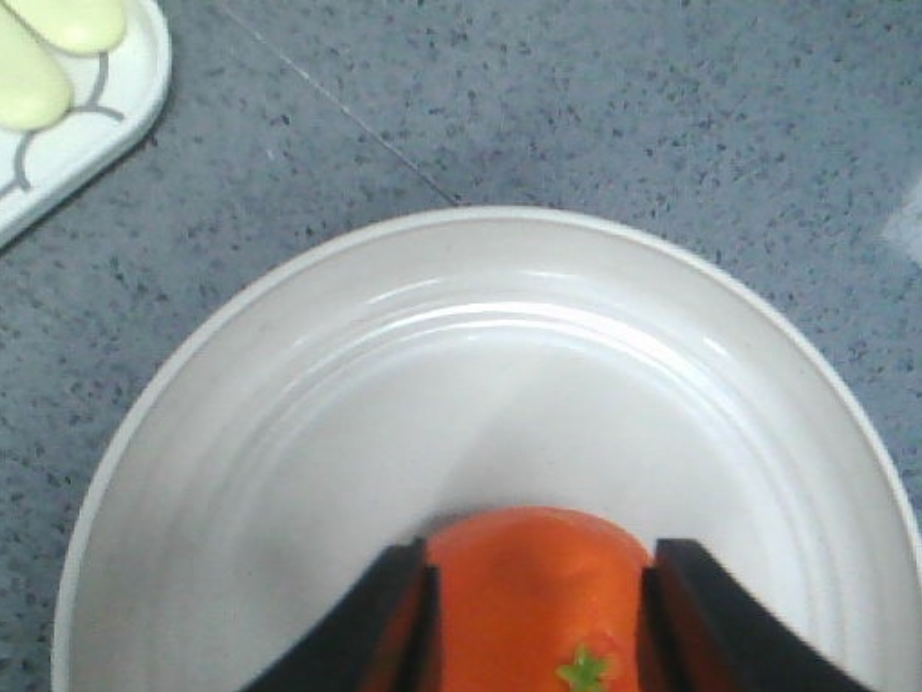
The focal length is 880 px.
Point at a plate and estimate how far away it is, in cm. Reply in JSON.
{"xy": [442, 365], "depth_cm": 23.5}
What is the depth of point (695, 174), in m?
0.276
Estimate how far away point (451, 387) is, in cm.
23.5
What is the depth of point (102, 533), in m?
0.187
